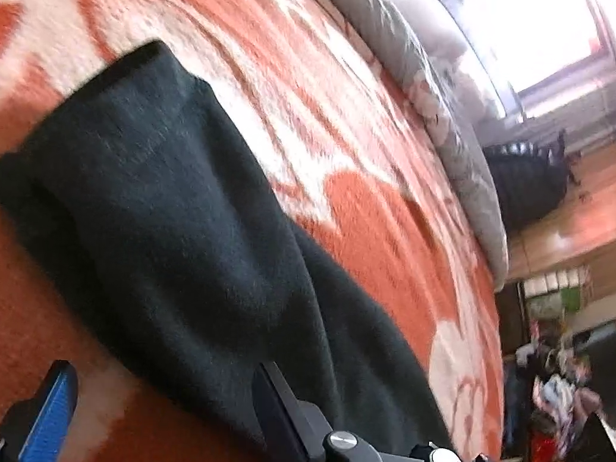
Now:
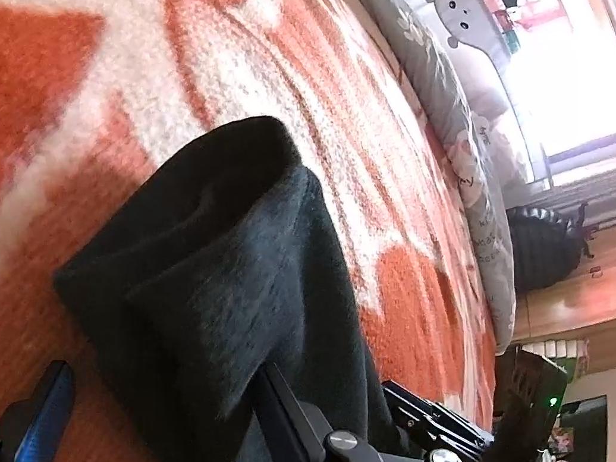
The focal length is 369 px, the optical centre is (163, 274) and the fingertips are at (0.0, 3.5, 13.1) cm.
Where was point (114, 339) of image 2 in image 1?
[26, 207]
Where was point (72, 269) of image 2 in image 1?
out of view
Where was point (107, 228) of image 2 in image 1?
[24, 141]
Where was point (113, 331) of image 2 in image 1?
[25, 201]
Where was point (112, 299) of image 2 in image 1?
[22, 180]
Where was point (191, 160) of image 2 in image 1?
[91, 85]
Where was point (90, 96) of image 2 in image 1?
[10, 58]
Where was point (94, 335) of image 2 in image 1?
[12, 208]
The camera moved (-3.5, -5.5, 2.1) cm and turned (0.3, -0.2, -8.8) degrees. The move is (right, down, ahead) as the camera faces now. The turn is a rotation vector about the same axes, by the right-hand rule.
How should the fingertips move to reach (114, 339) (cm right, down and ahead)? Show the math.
Same point in image 1: (26, 207)
Lens distortion: small
Without the rotation = (26, 207) rotated by (-0.3, 0.2, 8.8) degrees = (39, 189)
Shift in y = 189 - 339 = -150 px
Pixels from centre = 189 - 274 = -85 px
Depth = (focal length * move down - pixels from centre * move ahead) / shift = (369 * (-5.5) - (-85) * 2.1) / (-150) = (-2029.5 - (-178.5)) / (-150) = -1851 / (-150) = 12.3 cm
Right of the camera = (x - centre x) * depth / focal length = (114 - 163) * 12.3 / 369 = -1.6 cm
Down from the camera = (y - centre y) * depth / focal length = (339 - 274) * 12.3 / 369 = 2.2 cm
From the fingertips = (right, down, depth) - fingertips = (-1.6, 2.2, 12.3) - (0.0, 3.5, 13.1) = (-1.6, -1.3, -0.8) cm
Between the fingers? maybe
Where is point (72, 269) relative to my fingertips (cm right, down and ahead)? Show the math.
Same point in image 1: out of view, so can't triangulate
Depth ≈ 12.1 cm
Right of the camera = (x - centre x) * depth / focal length = (72 - 163) * 12.1 / 369 = -3.0 cm
Down from the camera = (y - centre y) * depth / focal length = (269 - 274) * 12.1 / 369 = -0.2 cm
From the fingertips = (right, down, depth) - fingertips = (-3.0, -0.2, 12.1) - (0.0, 3.5, 13.1) = (-3.0, -3.7, -1.0) cm
Between the fingers? no
